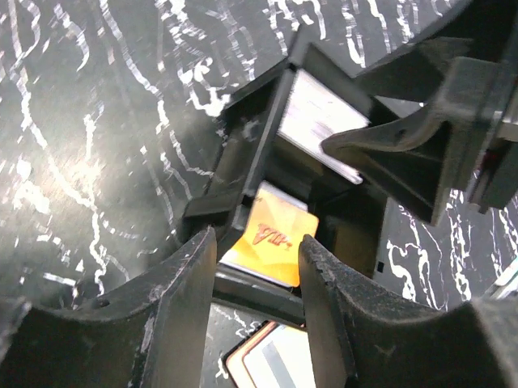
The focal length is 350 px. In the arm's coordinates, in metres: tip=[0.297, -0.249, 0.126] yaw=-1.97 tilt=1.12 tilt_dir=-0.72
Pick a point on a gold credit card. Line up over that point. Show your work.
Gold credit card: pixel (262, 254)
Where the gripper would land: (168, 242)
Error right in the image ~ 0.060 m
Error up in the image ~ -0.007 m
Image right, in the arm's axes = (cos(yaw), sin(yaw)) = (cos(-1.97), sin(-1.97)) = (-0.389, -0.921)
Image up, in the arm's axes = (-sin(yaw), cos(yaw)) = (0.921, -0.389)
Move = error right * image right + error up * image up = 0.060 * (-0.389, -0.921) + (-0.007) * (0.921, -0.389) = (-0.030, -0.053) m
Target = tip + move = (0.297, -0.249) + (-0.030, -0.053) = (0.267, -0.302) m
Length of the move = sqrt((-0.030)**2 + (-0.053)**2) = 0.061 m
Lined up to begin with (within 0.02 m)? 0.061 >= 0.02, so no
